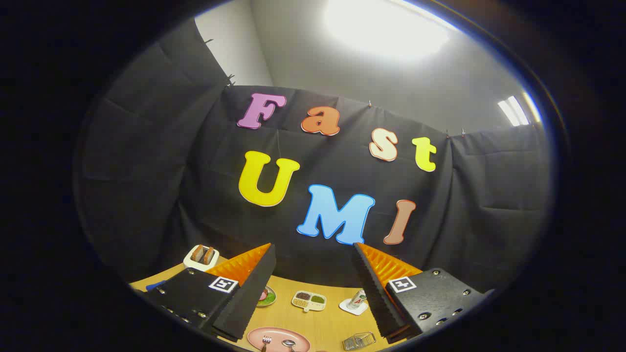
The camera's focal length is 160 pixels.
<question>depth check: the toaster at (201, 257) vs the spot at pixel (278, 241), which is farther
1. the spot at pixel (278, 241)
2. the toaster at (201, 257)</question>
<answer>1.</answer>
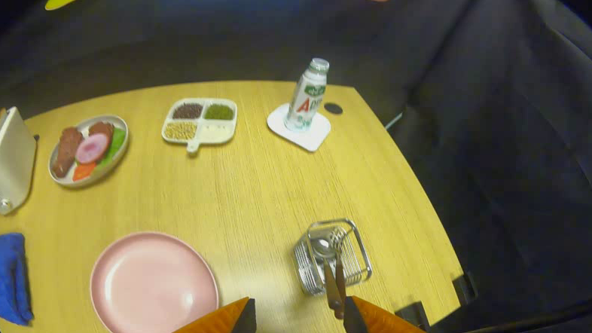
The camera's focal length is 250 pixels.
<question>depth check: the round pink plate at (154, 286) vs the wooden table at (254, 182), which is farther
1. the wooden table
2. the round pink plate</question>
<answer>1.</answer>
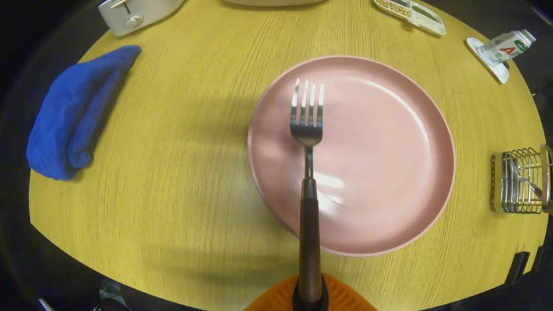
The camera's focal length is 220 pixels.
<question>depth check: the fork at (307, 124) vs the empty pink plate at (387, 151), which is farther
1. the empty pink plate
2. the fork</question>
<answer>1.</answer>
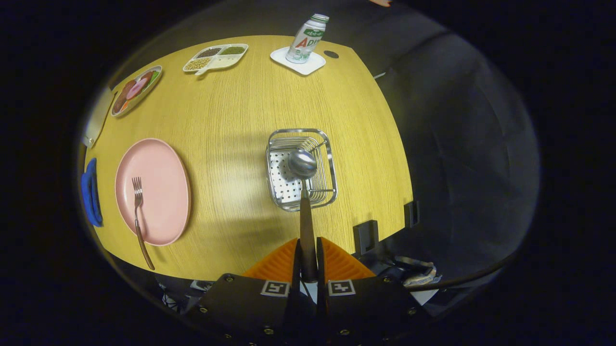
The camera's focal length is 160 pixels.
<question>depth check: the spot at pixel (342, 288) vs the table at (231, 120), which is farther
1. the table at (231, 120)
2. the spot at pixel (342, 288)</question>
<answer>1.</answer>
